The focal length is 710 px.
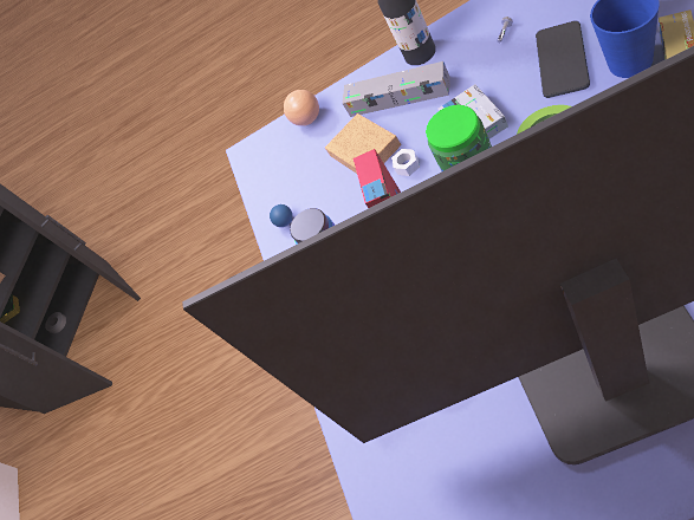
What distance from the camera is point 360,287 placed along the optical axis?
1.940ft

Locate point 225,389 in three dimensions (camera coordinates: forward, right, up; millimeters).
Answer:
(1960, -335, -356)

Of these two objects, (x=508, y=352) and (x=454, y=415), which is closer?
(x=508, y=352)

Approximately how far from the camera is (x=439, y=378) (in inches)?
29.98

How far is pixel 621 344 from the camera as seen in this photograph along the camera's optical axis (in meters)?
0.747

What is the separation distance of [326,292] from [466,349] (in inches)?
8.14

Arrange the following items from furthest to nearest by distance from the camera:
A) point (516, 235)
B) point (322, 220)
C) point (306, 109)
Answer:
1. point (306, 109)
2. point (322, 220)
3. point (516, 235)

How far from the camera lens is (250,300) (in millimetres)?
566

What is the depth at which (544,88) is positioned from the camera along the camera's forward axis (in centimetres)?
113.6

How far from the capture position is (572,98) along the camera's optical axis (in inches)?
43.85

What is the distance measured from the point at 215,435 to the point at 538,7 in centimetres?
131.3

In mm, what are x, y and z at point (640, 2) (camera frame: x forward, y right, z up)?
(1045, 429, 376)

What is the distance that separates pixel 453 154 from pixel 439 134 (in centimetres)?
3.5

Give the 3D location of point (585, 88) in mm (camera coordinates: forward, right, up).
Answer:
(1109, 371, 267)

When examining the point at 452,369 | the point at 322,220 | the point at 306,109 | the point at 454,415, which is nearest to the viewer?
the point at 452,369

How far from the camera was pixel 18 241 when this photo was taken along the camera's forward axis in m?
2.179

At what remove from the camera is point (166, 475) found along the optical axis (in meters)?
1.900

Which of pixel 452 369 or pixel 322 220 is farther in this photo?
pixel 322 220

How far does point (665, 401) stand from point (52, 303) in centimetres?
208.2

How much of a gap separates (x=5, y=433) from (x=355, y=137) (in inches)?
64.91

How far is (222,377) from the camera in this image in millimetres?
1983

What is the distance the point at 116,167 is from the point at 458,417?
2069 mm
